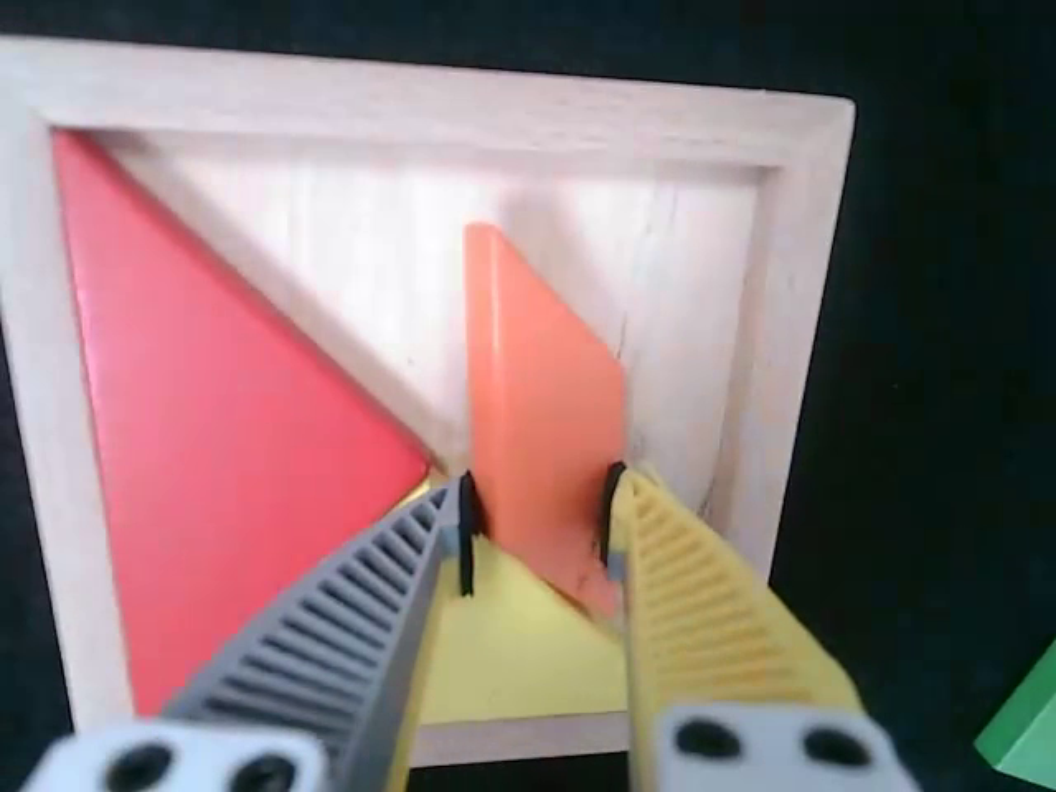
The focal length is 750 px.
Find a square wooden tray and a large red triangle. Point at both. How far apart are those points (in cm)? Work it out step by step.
Square wooden tray: pixel (414, 99), depth ≈ 11.0 cm
Large red triangle: pixel (200, 447), depth ≈ 11.9 cm
Difference in the image plane ≈ 6.2 cm
Depth difference = 11.9 − 11.0 = 0.9 cm
Total distance = √(difference in the image plane² + depth difference²) = √(6.2² + 0.9²) = 6.3 cm
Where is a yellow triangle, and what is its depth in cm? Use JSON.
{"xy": [513, 645], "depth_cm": 13.9}
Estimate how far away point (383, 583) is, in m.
0.101
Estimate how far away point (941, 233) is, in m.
0.126
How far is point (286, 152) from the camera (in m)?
0.111
